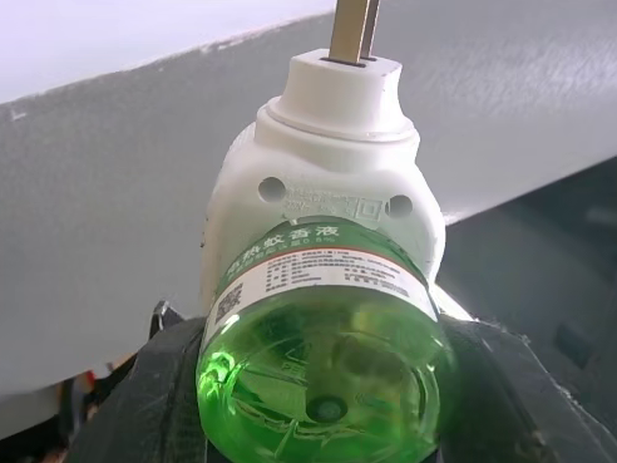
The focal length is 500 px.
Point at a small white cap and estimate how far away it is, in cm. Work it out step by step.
Pixel: (331, 98)
Opposite edges: (338, 137), (349, 66)
Size in pixels = √((349 - 338)² + (137 - 66)²) = 72 px
Physical size ≈ 1.3 cm
Depth = focal length × physical size / size in pixels = 500 × 1.3 / 72 = 9.0 cm
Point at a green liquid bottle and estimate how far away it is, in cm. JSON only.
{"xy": [322, 360], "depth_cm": 7.7}
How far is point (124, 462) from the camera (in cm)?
6.1
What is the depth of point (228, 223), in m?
0.10
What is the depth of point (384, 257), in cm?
8.1
